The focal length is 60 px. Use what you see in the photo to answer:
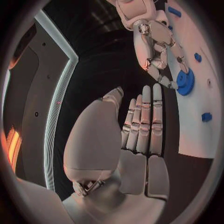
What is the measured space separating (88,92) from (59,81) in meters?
0.742

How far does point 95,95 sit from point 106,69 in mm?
320

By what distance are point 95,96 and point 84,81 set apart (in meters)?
0.347

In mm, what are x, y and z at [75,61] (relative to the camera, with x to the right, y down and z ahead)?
(-874, -940, 1135)

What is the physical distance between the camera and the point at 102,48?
973 millimetres

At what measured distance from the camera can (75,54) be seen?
1092 mm

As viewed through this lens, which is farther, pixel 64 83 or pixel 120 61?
pixel 64 83

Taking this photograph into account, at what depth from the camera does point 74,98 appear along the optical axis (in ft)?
2.829

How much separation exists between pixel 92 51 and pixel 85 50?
0.203m

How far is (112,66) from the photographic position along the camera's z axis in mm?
755

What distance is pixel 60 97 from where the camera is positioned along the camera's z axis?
929 mm

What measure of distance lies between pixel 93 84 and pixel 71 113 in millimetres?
467

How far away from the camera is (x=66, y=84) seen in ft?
3.352

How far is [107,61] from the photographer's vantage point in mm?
815

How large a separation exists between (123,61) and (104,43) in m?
0.702

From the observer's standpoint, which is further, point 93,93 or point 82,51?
point 82,51

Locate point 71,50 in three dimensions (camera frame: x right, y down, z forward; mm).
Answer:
(-938, -1091, 975)

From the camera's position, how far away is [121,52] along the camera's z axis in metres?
0.770

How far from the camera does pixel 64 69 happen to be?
37.80 inches

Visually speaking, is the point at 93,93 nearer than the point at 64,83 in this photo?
Yes

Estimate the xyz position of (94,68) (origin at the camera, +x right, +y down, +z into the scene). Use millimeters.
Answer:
(-289, -545, 877)
